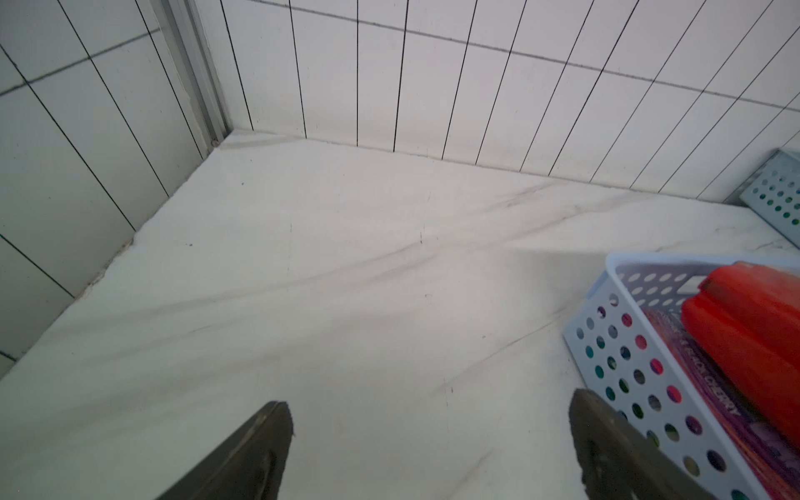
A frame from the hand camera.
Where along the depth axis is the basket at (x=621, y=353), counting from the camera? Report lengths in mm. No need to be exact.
~194 millimeters
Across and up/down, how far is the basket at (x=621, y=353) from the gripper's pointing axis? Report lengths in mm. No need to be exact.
144 millimeters to the right, 58 millimeters down
